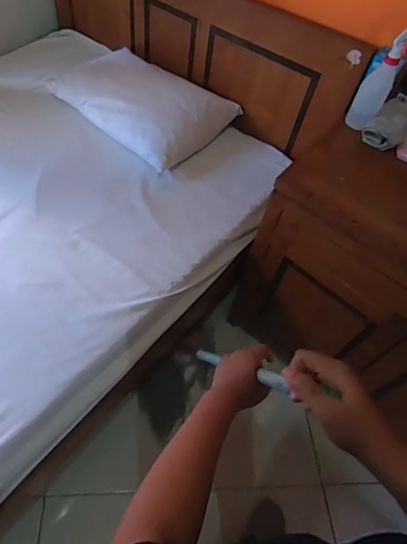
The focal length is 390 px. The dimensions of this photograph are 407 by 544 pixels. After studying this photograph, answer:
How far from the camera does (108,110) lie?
1134 millimetres

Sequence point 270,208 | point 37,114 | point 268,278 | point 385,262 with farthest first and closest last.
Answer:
point 37,114 → point 268,278 → point 270,208 → point 385,262

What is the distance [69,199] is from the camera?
1.021 m

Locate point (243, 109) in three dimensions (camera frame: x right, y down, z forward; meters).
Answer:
(0.127, -0.527, 1.211)

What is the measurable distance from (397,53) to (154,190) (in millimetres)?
660

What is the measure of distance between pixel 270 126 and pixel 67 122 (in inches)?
26.40

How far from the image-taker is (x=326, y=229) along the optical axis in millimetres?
852

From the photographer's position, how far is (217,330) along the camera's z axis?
55.41 inches

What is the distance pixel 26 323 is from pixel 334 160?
778 mm

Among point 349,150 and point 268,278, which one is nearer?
point 349,150

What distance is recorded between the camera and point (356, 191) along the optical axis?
835 millimetres

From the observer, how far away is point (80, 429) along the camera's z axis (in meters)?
1.175

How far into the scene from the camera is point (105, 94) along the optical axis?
45.29 inches

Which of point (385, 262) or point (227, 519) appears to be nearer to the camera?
point (385, 262)

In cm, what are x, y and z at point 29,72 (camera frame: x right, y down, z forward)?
(-67.0, -76.7, 135.9)

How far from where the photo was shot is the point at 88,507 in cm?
116.1

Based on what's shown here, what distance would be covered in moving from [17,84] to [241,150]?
88.5 centimetres

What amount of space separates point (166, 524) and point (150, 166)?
35.61 inches

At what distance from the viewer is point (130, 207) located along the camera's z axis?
1.038 metres

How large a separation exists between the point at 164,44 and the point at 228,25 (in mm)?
290

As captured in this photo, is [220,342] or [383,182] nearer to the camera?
[383,182]

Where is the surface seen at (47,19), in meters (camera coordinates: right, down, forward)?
(-0.653, -1.056, 1.461)

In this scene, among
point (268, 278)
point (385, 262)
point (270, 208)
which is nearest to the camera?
point (385, 262)
